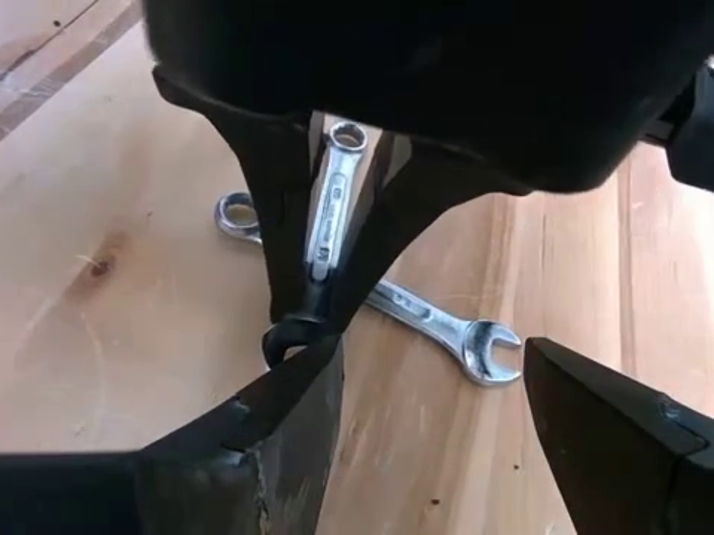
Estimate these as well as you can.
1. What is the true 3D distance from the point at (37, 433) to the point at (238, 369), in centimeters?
Around 5 cm.
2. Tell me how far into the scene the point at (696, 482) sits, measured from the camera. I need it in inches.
Around 2 in.
